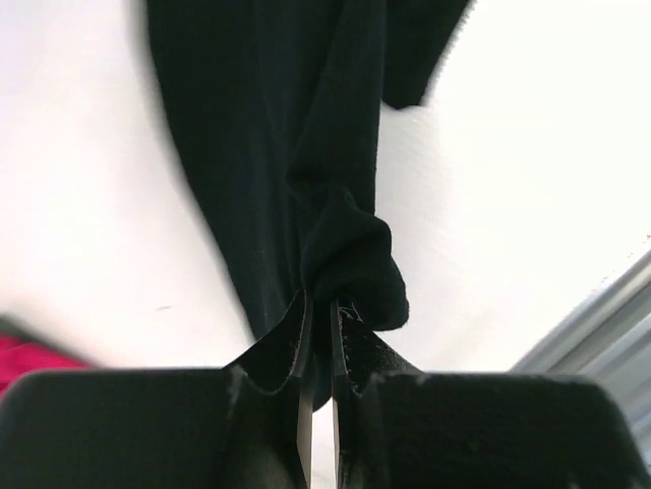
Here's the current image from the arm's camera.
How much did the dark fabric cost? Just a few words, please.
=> Can't tell from the photo.
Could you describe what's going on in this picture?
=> A pair of black gripper jaws is pinching a piece of dark, folded fabric over a pale surface. Something bright pinkish-red shows at the left edge, and a grey, ridged strip runs across the lower right corner.
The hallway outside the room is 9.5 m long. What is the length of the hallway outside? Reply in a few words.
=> 9.5 m
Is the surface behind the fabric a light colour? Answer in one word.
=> Yes
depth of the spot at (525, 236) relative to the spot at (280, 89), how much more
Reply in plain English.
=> Estimated 1.8 in.
